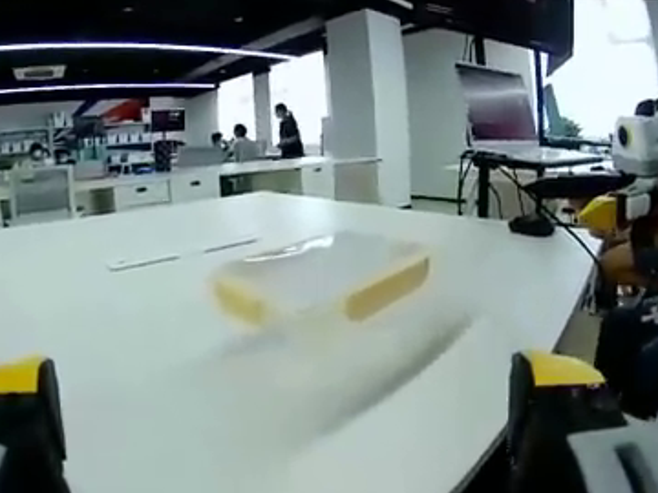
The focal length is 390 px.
**Question:** distance camera the thin strip at (181, 254)
(Unit: centimetres) No need to be exact. Just the number.
**Answer:** 65

**Question:** Check which of the spot at (22, 249) and the spot at (337, 39) is farther from the camera.
**Answer:** spot at (337, 39)

**Question:** What depth would a depth sensor at the camera report for the spot at (518, 283) (centimetres)? No need to be exact. Just the number.
**Answer:** 47

**Question:** Would you say the spot at (267, 174) lies more than 700 cm from where the camera is?
**Answer:** no

